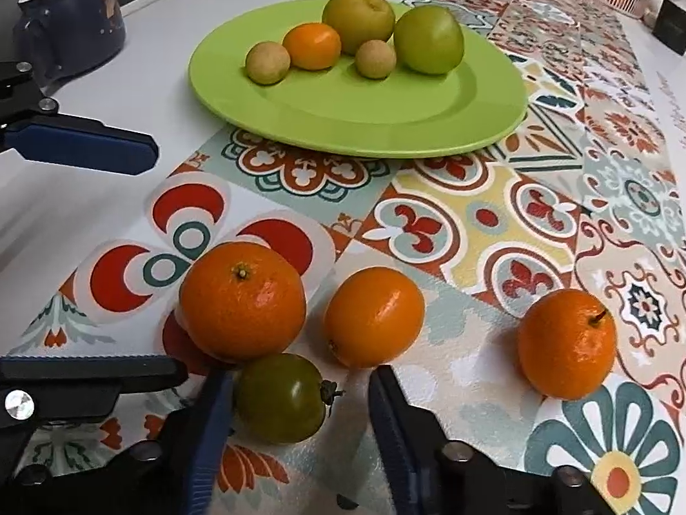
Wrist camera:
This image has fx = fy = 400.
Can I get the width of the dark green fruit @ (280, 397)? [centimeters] 3.1 centimeters.
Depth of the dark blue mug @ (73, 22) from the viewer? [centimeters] 22.9 centimeters.
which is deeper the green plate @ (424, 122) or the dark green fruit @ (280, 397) The green plate.
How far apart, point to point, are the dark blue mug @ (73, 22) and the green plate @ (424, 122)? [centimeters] 27.1 centimeters.
